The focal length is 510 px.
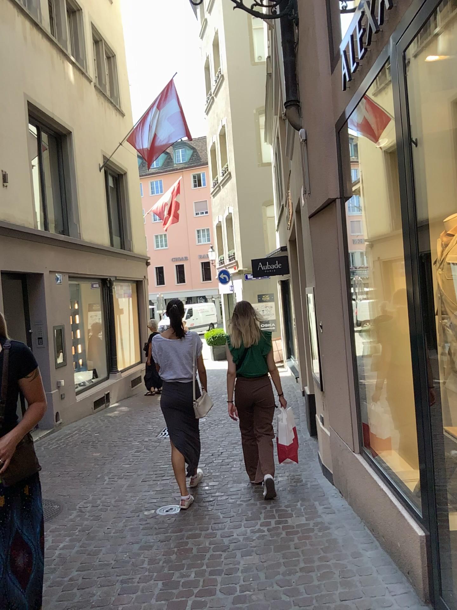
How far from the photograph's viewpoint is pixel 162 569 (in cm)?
298

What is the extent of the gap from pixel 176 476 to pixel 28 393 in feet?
7.16

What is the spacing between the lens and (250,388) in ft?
13.9

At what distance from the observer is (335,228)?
344cm

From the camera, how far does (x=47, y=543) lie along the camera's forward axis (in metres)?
3.57

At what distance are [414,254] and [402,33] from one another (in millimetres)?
918

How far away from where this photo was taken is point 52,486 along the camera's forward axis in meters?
4.91

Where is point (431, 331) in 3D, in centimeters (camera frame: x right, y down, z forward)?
(84, 12, 211)

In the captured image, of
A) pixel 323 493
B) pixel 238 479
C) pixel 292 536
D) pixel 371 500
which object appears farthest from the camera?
pixel 238 479

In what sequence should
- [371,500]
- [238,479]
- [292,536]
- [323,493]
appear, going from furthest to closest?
[238,479] → [323,493] → [292,536] → [371,500]

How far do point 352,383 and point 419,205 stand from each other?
5.81ft

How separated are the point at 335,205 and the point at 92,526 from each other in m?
2.92

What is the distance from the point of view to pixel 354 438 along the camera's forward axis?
11.8 ft

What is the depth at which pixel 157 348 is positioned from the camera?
4.16 metres

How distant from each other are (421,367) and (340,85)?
1821mm

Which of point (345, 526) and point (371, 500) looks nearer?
point (371, 500)

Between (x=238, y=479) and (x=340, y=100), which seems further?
(x=238, y=479)

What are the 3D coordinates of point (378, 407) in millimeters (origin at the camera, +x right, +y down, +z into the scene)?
(1274, 890, 4352)

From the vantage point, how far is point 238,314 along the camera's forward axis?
4.18 m

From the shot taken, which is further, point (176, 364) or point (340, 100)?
point (176, 364)

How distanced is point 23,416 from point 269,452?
236 centimetres

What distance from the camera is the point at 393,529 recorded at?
2.65 m

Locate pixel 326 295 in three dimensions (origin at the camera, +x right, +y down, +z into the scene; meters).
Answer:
(0.70, -0.06, 3.66)
